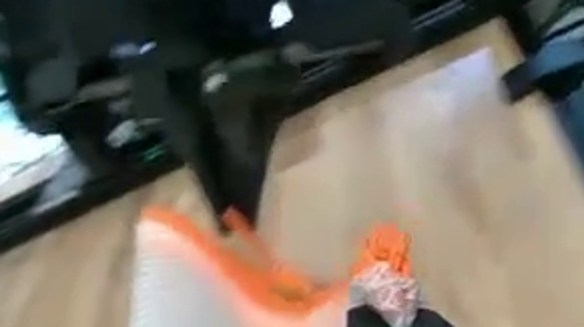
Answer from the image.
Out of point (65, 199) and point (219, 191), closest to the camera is point (219, 191).
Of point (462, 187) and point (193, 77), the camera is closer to point (193, 77).
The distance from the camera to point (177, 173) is 585 millimeters.
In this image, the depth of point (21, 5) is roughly 517 millimeters.
